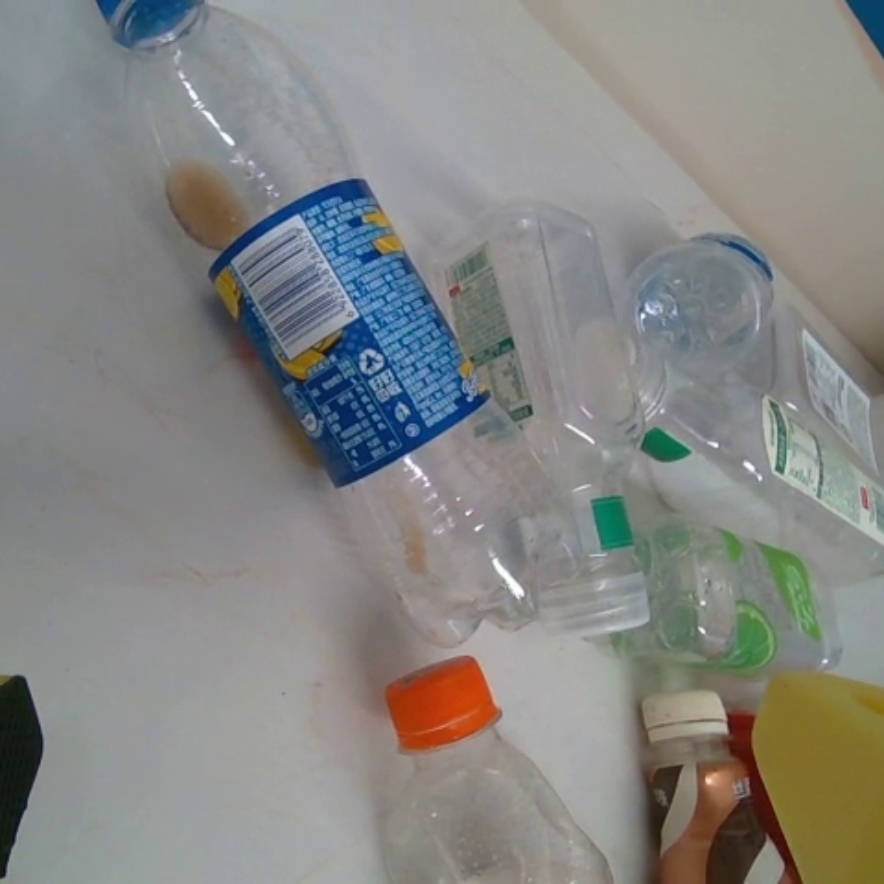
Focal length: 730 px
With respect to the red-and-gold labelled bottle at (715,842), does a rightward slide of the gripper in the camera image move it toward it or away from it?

Toward it.

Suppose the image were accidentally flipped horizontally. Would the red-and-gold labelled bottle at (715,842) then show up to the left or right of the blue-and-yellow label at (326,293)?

Left.

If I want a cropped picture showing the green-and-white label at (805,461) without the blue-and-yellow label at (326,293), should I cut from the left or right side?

Left.

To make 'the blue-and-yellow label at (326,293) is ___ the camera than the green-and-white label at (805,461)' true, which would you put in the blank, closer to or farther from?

Closer to.

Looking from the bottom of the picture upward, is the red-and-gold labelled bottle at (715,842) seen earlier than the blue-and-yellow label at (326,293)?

Yes.

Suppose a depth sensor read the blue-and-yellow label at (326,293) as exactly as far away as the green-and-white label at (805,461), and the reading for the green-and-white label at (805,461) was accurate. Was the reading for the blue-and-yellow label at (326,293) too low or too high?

Too high.

